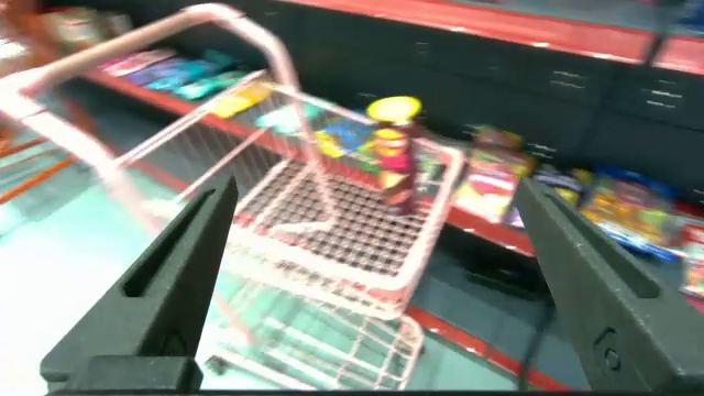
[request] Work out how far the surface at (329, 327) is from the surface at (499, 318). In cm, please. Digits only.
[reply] 50.9
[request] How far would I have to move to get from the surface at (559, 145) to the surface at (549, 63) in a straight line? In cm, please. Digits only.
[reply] 21.1
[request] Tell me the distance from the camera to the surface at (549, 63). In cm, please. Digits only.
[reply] 79.8
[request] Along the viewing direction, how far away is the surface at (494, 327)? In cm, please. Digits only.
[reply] 103.6
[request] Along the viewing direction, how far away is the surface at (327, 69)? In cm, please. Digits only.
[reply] 114.1
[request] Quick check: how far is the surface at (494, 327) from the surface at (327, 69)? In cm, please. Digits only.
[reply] 92.5
